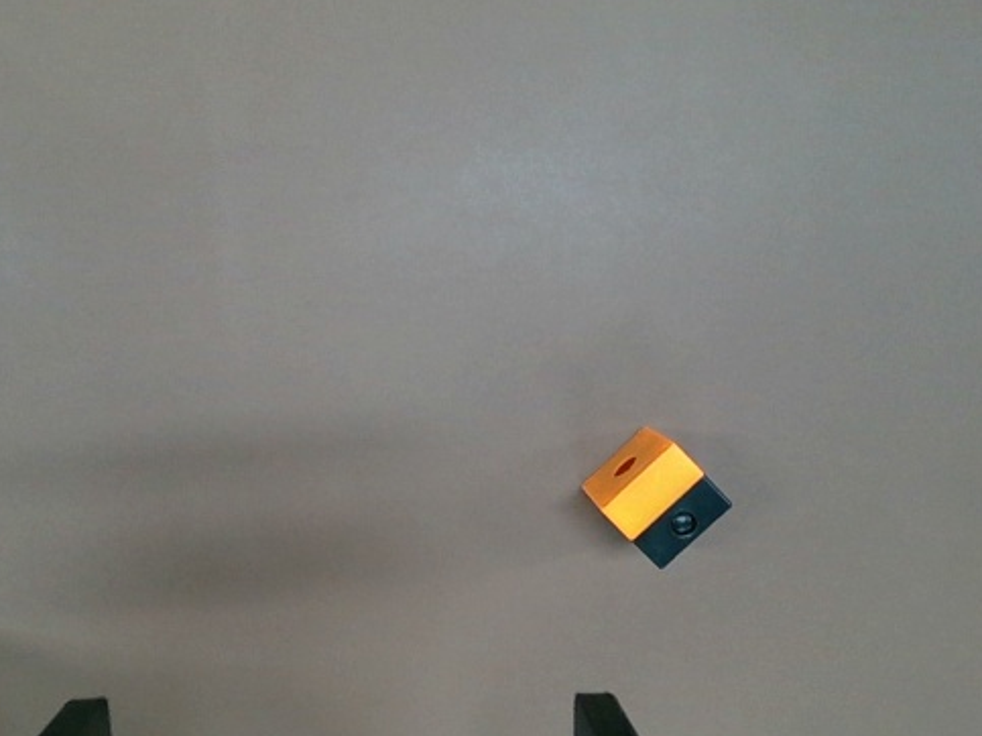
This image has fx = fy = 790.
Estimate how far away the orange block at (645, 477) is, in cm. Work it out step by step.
Actual size ≈ 7.0 cm
Edge pixels: (605, 516), (677, 447)
Apparent size = √((677 − 605)² + (516 − 447)²) = 100 px
Distance from the camera = focal length × actual size / apparent size = 790 × 7.0 / 100 = 55.3 cm
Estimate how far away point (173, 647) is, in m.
0.667
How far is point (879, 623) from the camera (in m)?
0.645
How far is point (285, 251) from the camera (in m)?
0.611
